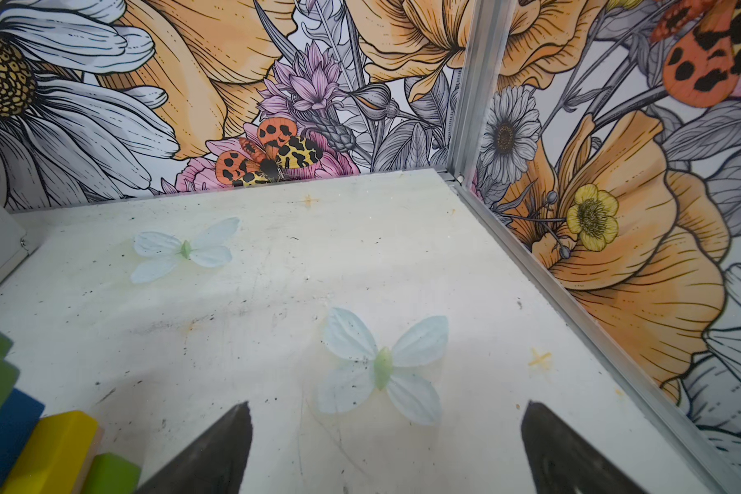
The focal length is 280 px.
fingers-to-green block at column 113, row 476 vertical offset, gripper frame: 61 mm down
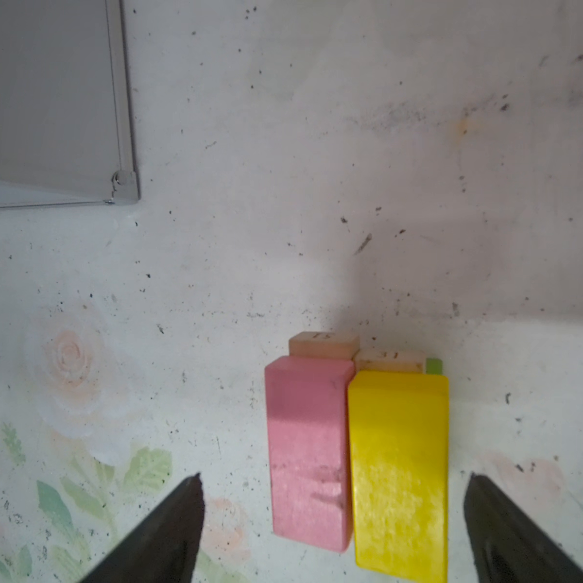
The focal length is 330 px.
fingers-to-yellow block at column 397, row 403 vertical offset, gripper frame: 20 mm up
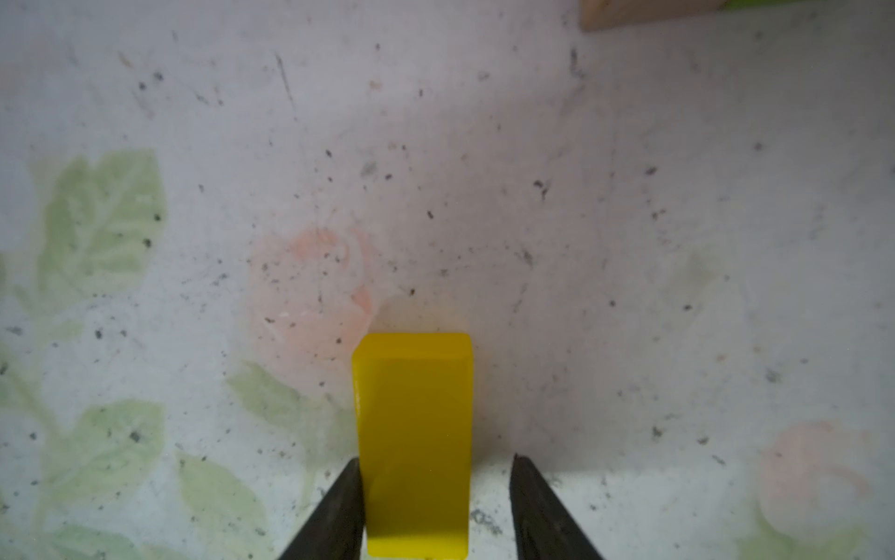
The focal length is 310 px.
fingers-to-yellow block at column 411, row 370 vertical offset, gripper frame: 38 mm up
